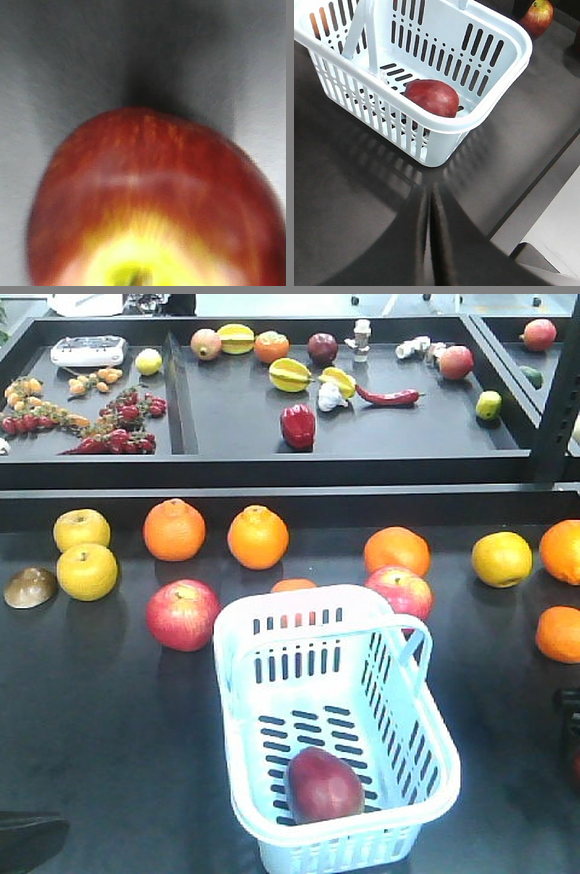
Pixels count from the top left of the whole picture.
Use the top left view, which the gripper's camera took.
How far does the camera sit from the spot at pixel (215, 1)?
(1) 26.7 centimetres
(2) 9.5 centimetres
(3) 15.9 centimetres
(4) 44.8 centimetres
(3)
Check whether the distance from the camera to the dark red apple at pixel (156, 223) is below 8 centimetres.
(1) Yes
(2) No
(2)
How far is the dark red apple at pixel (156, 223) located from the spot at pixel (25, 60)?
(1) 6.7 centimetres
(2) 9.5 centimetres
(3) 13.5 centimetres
(2)
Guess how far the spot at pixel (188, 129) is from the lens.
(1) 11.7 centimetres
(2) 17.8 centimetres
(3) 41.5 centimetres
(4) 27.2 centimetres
(1)
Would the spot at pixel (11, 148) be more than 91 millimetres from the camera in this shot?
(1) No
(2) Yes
(2)
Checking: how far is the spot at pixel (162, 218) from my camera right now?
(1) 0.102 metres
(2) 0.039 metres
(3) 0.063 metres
(1)
